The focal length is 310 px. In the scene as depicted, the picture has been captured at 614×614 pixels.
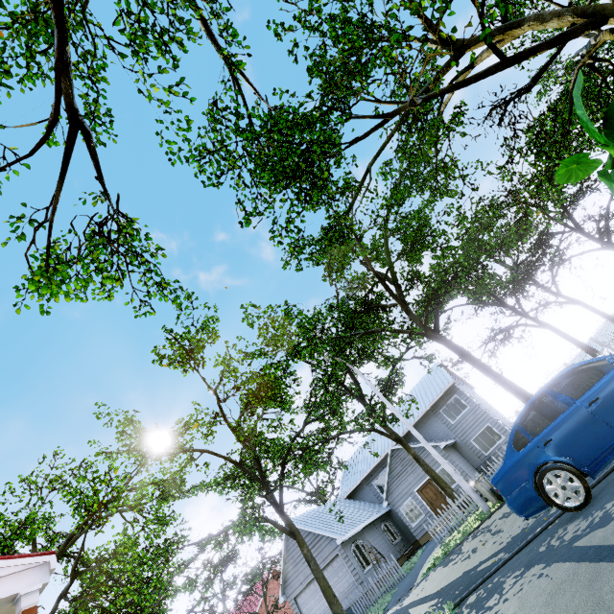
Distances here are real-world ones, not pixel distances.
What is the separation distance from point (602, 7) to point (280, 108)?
783 cm

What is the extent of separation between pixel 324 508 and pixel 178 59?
96.3 ft

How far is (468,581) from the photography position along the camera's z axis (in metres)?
6.57

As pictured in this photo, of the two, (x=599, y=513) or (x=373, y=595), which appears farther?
(x=373, y=595)

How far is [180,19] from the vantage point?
18.7 ft

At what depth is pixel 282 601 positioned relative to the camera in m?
21.2

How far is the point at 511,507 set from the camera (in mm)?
5152

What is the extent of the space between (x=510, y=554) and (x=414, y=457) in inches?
569

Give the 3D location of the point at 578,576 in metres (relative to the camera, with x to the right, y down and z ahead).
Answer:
(2.67, 2.65, 3.02)

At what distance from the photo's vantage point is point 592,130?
235 cm

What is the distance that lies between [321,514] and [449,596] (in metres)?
19.9

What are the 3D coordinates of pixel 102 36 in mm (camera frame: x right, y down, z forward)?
(-4532, -5976, 6793)

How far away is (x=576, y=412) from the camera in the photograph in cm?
493

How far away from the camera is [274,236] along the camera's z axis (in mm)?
6609

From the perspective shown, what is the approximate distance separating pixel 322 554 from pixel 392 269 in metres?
19.5

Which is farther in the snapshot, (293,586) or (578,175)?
(293,586)

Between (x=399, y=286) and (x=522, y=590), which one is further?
(x=399, y=286)

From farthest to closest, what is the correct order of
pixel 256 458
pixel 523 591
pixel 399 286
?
1. pixel 256 458
2. pixel 399 286
3. pixel 523 591

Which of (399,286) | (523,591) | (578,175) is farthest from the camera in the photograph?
(399,286)

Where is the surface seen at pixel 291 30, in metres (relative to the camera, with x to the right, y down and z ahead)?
(-0.37, -6.44, 7.14)

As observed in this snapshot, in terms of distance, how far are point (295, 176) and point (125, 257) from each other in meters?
4.18

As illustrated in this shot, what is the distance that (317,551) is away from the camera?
2097cm

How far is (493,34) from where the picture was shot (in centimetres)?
686
